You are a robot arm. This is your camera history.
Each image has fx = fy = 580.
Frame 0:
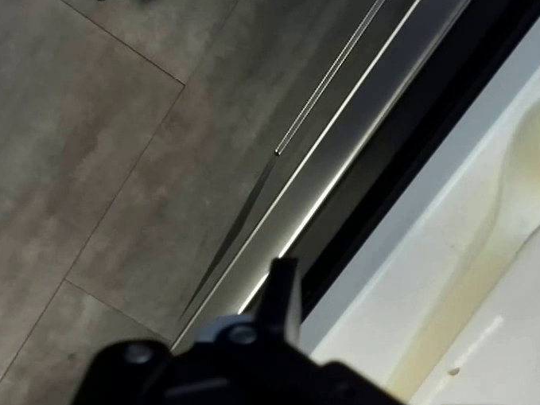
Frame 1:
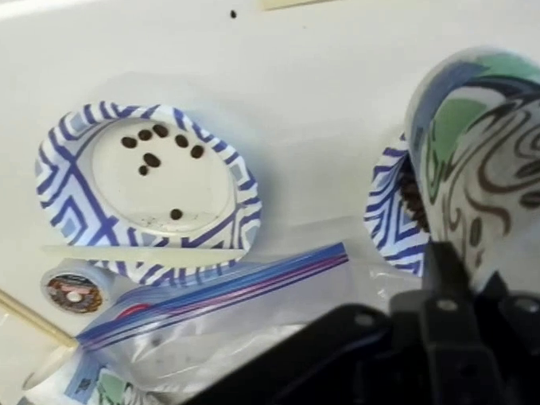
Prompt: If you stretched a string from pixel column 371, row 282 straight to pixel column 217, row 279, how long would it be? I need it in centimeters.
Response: 11.9 centimeters

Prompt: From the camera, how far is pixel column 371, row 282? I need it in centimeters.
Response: 45.0 centimeters

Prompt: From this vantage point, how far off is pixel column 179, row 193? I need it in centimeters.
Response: 44.5 centimeters

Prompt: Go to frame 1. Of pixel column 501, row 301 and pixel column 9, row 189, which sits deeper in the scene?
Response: pixel column 9, row 189

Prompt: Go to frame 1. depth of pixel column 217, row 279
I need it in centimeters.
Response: 43.4 centimeters

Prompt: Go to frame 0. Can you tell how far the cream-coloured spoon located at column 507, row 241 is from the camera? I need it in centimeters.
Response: 20.2 centimeters

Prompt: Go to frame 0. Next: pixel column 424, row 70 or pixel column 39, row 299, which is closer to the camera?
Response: pixel column 424, row 70

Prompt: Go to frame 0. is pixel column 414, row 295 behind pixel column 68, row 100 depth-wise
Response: no

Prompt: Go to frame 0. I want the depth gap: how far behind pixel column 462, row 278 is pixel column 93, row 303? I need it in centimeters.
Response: 100.6 centimeters

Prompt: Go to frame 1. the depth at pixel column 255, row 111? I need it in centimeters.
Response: 39.9 centimeters

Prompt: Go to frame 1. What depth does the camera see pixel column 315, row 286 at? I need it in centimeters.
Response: 43.5 centimeters

